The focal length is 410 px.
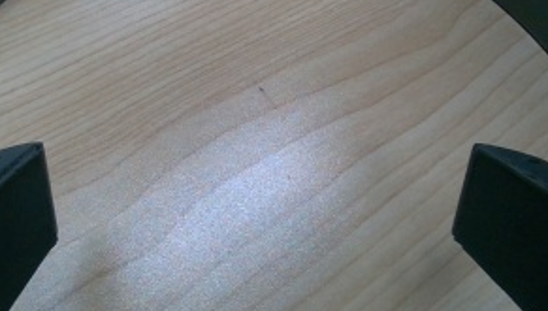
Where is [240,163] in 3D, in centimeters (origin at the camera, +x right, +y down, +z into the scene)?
(-1.1, 0.2, 12.8)

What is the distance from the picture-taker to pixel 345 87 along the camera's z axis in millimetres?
147

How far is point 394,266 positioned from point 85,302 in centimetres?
8.7

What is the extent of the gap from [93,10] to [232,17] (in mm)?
52

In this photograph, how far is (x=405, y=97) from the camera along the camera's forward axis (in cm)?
14.8

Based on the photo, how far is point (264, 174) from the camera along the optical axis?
0.128 metres

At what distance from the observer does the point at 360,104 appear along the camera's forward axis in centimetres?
14.4

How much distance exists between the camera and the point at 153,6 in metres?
0.151

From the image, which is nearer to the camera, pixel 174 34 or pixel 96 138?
pixel 96 138

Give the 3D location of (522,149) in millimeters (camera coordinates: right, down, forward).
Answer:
(82, -2, 145)

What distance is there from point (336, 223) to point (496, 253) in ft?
0.149

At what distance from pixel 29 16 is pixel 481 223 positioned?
0.157 metres

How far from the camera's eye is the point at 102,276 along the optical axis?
0.107 metres

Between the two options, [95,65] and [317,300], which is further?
[95,65]

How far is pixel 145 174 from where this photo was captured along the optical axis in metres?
0.122

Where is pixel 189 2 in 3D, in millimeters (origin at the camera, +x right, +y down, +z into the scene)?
(-32, -58, 154)

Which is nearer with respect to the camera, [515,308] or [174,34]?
[515,308]

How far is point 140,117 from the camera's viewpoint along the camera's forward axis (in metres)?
0.130

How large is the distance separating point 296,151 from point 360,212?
0.089 feet

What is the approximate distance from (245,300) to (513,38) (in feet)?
0.466

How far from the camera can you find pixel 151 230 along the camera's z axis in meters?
0.115
